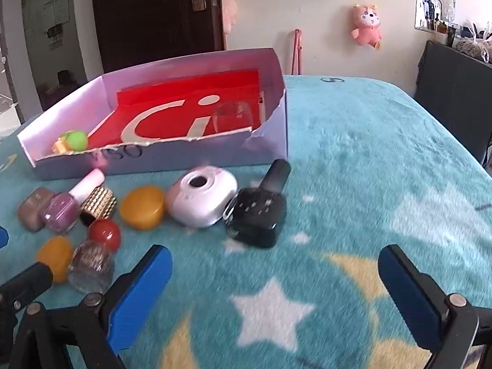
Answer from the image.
Query: Taking error as where the robot ended minus where it should be, in image x increasing rightward: if it should be at the pink plush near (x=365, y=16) but ended at the black bottle near (x=254, y=218), is the error positive or negative?
Result: negative
Query: Leaving out the nearer of the black bottle near (x=254, y=218) and the pink plush to the camera, is the pink plush the one left?
Result: yes
Query: If a hand at the photo's centre retreats from the pink plush, does it go right or left?
Result: left
Query: With only the camera's flash as light, would the black bottle near (x=254, y=218) receive more flash light than the pink plush?
Result: yes
